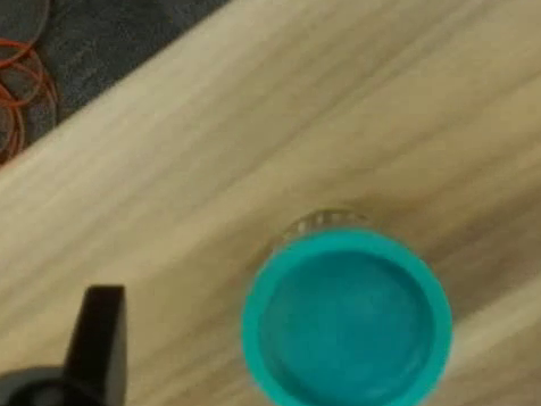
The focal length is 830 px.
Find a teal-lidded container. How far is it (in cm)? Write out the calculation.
Location: (349, 328)
Endpoints: (244, 297), (446, 359)
Size in pixels = sqrt((446 - 244)**2 + (359 - 297)**2) = 211 px
True size ~ 5.1 cm
Distance from the camera = focal length * true size / size in pixels = 830 * 5.1 / 211 = 20.1 cm
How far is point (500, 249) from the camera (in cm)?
25.0
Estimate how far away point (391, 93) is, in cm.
24.2
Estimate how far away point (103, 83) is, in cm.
137.3
